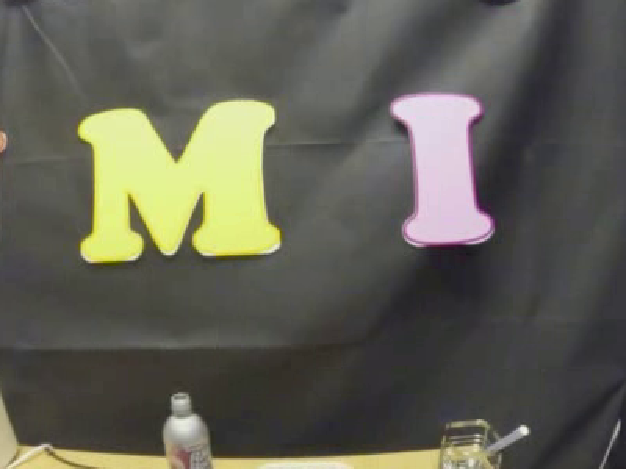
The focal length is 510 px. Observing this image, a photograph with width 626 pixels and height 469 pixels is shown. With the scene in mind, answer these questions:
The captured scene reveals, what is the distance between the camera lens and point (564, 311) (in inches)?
35.18

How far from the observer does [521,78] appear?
866 millimetres

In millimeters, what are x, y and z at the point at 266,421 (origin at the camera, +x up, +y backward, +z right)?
(-389, -871, -84)

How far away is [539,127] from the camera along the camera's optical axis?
35.01 inches

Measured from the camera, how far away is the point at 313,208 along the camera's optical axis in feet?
2.86

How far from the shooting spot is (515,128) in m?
0.88

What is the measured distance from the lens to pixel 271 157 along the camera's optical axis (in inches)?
34.18

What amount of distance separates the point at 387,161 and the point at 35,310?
0.71 meters

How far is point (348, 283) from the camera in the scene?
2.864 ft

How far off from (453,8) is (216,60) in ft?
1.55

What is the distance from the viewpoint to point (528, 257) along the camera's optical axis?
89.5 centimetres

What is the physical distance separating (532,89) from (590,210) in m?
0.28

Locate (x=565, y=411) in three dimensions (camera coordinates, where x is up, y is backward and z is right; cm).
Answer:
(-40.6, -90.7, 54.1)

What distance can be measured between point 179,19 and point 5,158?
44.3 cm
